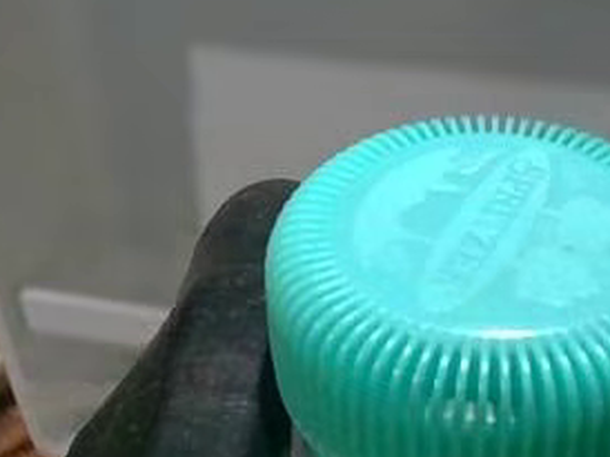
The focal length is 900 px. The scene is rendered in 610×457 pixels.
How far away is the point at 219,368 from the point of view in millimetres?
65

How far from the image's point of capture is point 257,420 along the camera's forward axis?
0.205 ft

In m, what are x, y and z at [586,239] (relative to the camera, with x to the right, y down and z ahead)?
(0.020, 0.001, 0.064)

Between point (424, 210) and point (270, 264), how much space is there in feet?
0.040

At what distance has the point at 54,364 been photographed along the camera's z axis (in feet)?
1.585

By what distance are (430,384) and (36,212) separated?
1.362 ft

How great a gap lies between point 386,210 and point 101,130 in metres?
0.422

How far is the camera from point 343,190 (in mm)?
71

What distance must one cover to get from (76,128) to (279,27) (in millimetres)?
115

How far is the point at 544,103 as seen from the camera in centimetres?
38.3

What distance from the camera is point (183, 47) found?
1.453 feet

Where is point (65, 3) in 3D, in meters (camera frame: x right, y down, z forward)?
(-0.107, -0.102, 0.418)

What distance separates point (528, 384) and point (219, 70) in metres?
0.404

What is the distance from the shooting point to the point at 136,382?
68 millimetres

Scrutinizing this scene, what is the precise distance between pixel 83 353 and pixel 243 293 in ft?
1.397

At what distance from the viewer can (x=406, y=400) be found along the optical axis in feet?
0.190

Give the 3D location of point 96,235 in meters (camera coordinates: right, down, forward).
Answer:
(-0.106, 0.003, 0.478)

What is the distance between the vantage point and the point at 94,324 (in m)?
0.469
